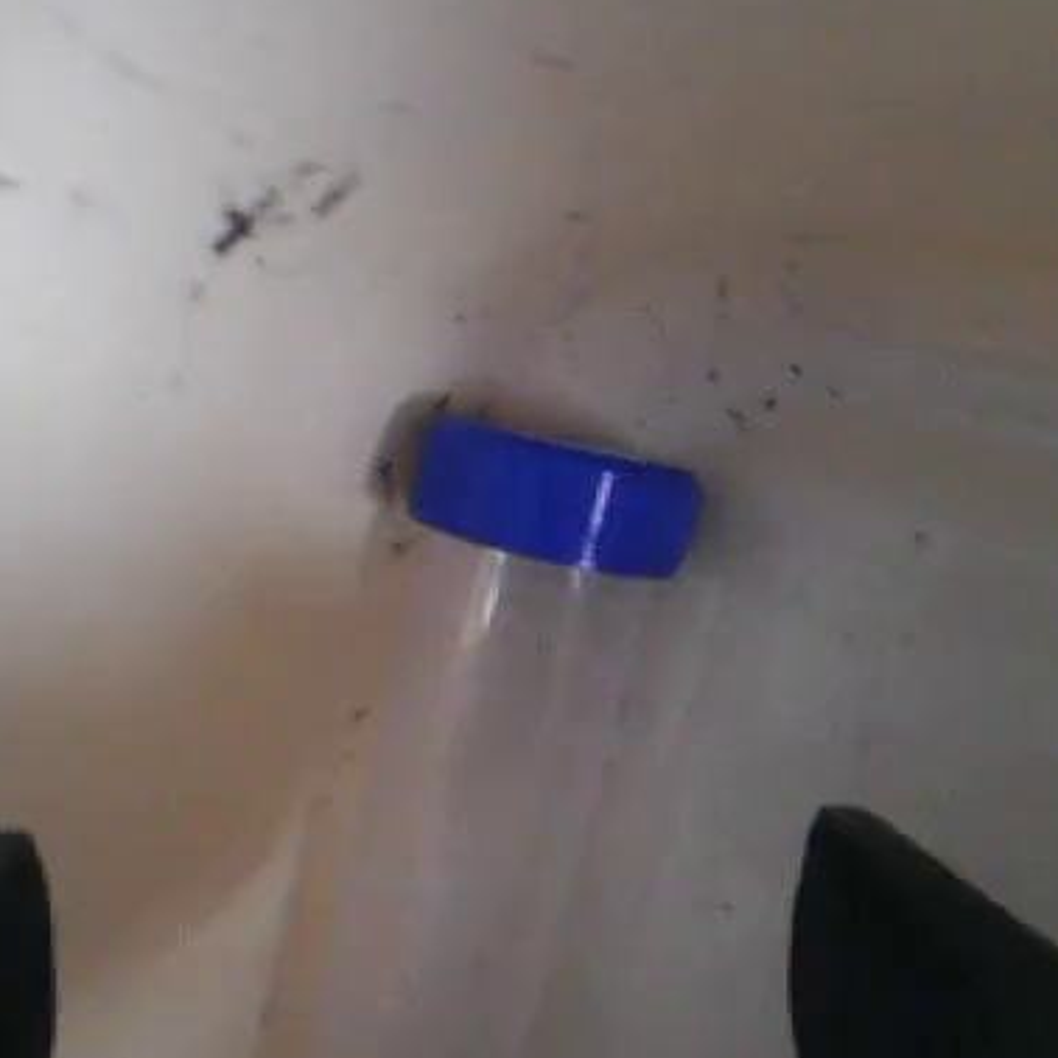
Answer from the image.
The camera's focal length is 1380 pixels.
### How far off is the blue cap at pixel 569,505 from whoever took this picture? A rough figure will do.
approx. 16 cm

